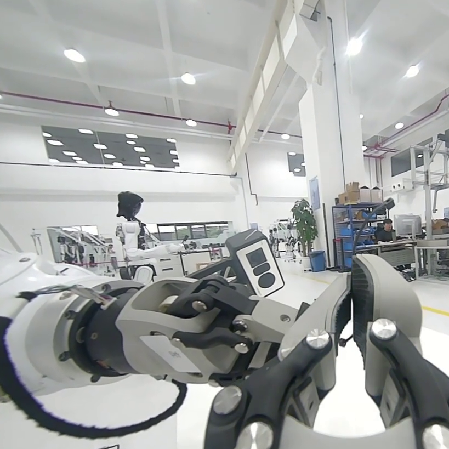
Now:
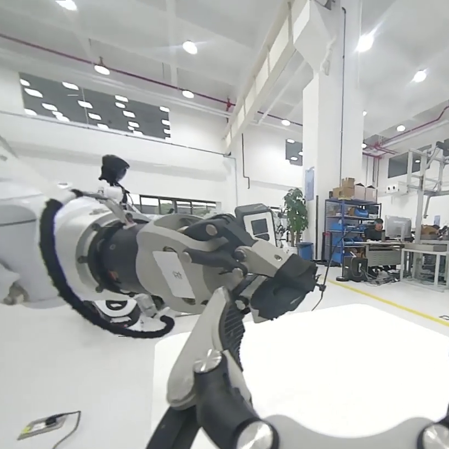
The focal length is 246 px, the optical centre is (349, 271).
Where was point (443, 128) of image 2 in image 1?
[443, 119]
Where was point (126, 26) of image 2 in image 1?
[127, 67]
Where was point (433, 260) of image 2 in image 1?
[448, 254]
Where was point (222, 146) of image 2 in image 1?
[228, 167]
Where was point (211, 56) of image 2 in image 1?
[208, 83]
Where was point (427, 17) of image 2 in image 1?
[414, 12]
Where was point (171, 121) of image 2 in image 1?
[178, 150]
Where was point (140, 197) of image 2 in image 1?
[158, 226]
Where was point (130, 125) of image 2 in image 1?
[142, 159]
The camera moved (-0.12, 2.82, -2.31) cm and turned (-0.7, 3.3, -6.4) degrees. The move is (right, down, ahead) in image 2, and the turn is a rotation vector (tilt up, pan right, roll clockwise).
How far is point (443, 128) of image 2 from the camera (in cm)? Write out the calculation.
Same point in image 1: (443, 119)
Lens distortion: small
Corrected for the turn = (443, 119) rotated by (0.7, -3.3, 6.4) degrees = (444, 129)
Parallax in x = 444 − 443 = 1 px, too small to triangulate
Depth by eye ≈ 650.3 cm
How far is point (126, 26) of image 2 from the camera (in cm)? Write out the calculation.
Same point in image 1: (127, 67)
Lens distortion: small
Corrected for the turn = (127, 67) rotated by (0.7, -3.3, 6.4) degrees = (124, 25)
Parallax in x = 124 − 126 = -2 px, too small to triangulate
Depth by eye ≈ 430.1 cm
